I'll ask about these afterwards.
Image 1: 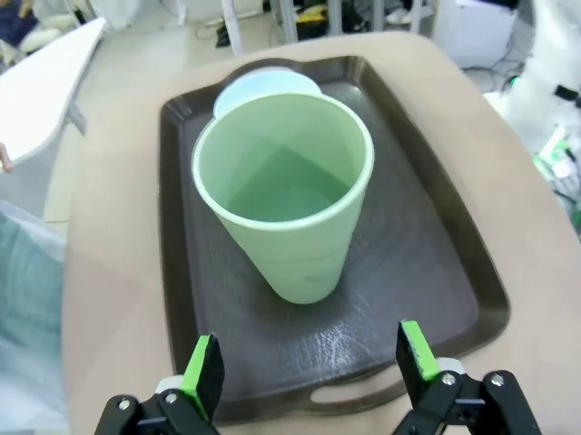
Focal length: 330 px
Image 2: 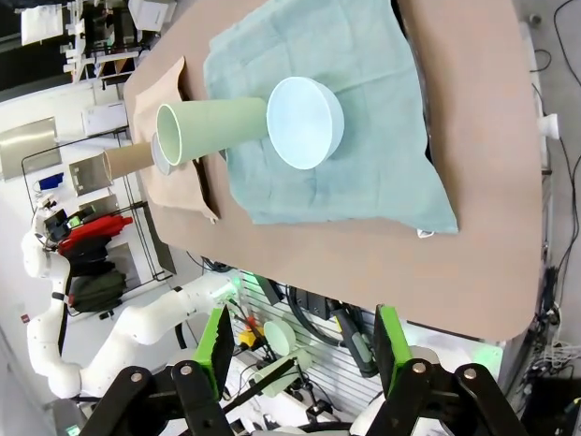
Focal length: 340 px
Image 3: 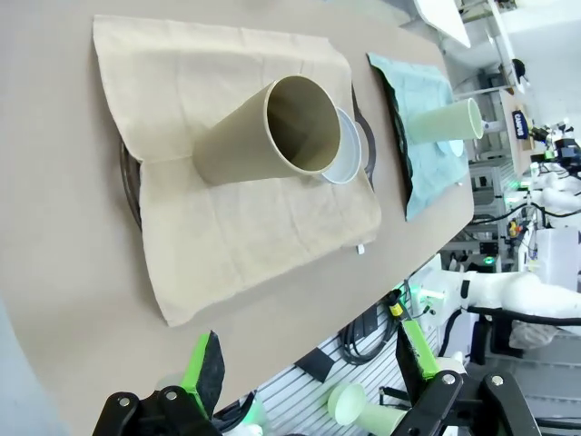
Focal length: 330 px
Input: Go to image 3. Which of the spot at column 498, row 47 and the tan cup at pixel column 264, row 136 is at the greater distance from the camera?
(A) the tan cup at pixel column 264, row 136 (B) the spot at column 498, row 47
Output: B
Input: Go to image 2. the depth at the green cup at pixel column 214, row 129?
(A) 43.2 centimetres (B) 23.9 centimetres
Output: A
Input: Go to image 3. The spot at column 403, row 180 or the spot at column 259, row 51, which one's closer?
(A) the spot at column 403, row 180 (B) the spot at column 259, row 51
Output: B
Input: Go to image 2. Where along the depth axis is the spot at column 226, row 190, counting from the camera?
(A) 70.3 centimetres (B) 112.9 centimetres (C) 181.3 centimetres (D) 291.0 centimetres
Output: A
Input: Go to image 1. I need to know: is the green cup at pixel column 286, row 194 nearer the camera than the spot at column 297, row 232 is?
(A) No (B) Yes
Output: A
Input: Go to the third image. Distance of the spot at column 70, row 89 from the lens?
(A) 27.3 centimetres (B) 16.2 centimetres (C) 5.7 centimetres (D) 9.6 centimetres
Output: A
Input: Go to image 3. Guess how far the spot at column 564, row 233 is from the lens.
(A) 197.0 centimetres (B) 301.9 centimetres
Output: A
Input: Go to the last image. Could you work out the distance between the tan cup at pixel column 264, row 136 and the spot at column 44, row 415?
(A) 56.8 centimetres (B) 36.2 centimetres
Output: B
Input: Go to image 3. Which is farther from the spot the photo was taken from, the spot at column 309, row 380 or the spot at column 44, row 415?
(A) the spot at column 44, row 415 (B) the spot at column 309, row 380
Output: B
